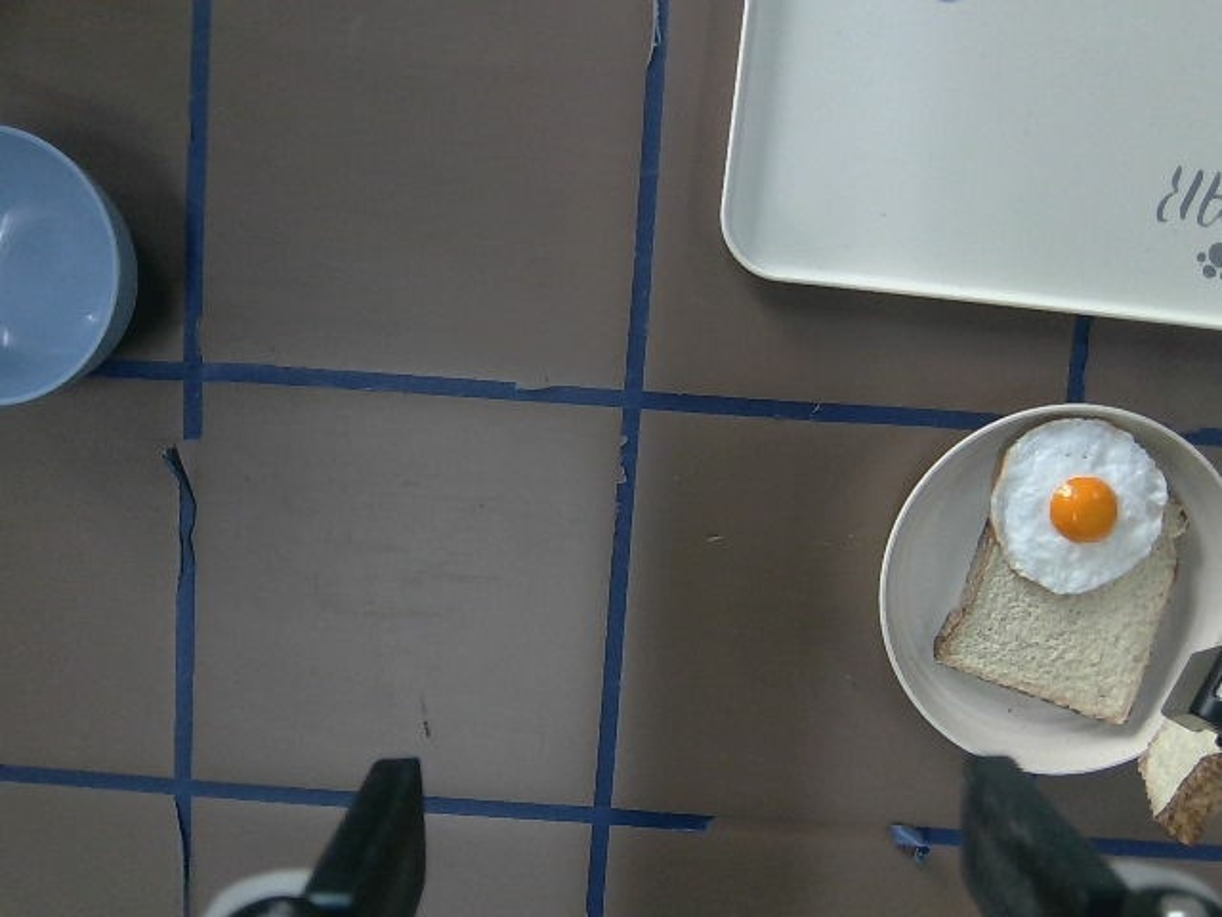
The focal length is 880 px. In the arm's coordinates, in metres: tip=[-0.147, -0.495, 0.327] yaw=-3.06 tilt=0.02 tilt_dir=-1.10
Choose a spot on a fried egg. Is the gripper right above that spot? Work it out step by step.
Fried egg: at (1079, 491)
Going straight down, the gripper lands at: (643, 512)
Error right in the image ≈ 0.222 m
Error up in the image ≈ 0.014 m
Image right, in the arm's axes = (cos(yaw), sin(yaw)) = (cos(-3.06), sin(-3.06)) = (-0.997, -0.082)
Image up, in the arm's axes = (-sin(yaw), cos(yaw)) = (0.082, -0.997)
Move = error right × image right + error up × image up = 0.222 × (-0.997, -0.082) + 0.014 × (0.082, -0.997) = (-0.220, -0.032) m
Goal = tip + move = (-0.147, -0.495) + (-0.220, -0.032) = (-0.367, -0.527) m
Distance to move = √((-0.220)² + (-0.032)²) = 0.222 m
Lined up (within 0.02 m)? 0.222 ≥ 0.02, so no
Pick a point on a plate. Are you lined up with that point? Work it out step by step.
Plate: at (986, 717)
Going straight down, the gripper lands at: (643, 512)
Error right in the image ≈ 0.187 m
Error up in the image ≈ -0.114 m
Image right, in the arm's axes = (cos(yaw), sin(yaw)) = (cos(-3.06), sin(-3.06)) = (-0.997, -0.082)
Image up, in the arm's axes = (-sin(yaw), cos(yaw)) = (0.082, -0.997)
Move = error right × image right + error up × image up = 0.187 × (-0.997, -0.082) + (-0.114) × (0.082, -0.997) = (-0.196, 0.098) m
Goal = tip + move = (-0.147, -0.495) + (-0.196, 0.098) = (-0.343, -0.397) m
Distance to move = √((-0.196)² + 0.098²) = 0.219 m
Lined up (within 0.02 m)? 0.219 ≥ 0.02, so no
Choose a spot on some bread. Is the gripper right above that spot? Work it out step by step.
Bread: at (1180, 763)
Going straight down, the gripper lands at: (643, 512)
Error right in the image ≈ 0.215 m
Error up in the image ≈ -0.085 m
Image right, in the arm's axes = (cos(yaw), sin(yaw)) = (cos(-3.06), sin(-3.06)) = (-0.997, -0.082)
Image up, in the arm's axes = (-sin(yaw), cos(yaw)) = (0.082, -0.997)
Move = error right × image right + error up × image up = 0.215 × (-0.997, -0.082) + (-0.085) × (0.082, -0.997) = (-0.221, 0.067) m
Goal = tip + move = (-0.147, -0.495) + (-0.221, 0.067) = (-0.368, -0.428) m
Distance to move = √((-0.221)² + 0.067²) = 0.231 m
Lined up (within 0.02 m)? 0.231 ≥ 0.02, so no
